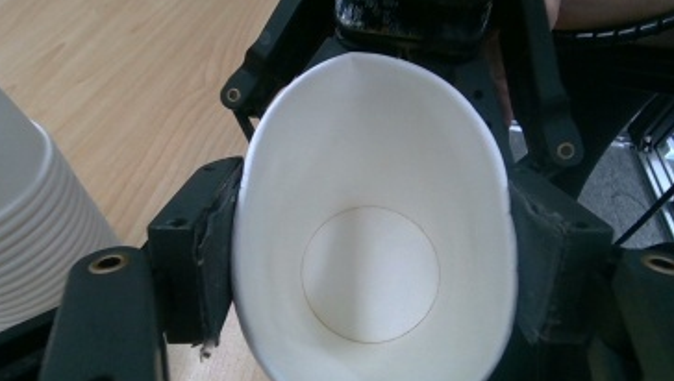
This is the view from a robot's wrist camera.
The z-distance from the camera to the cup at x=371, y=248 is thirteen centimetres.
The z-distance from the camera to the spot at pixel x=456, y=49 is fourteen centimetres.
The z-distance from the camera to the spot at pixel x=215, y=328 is eight centimetres.
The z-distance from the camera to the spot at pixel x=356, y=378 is nine centimetres.
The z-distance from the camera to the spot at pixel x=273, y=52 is fifteen centimetres.
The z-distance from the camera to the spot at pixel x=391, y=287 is twelve centimetres.
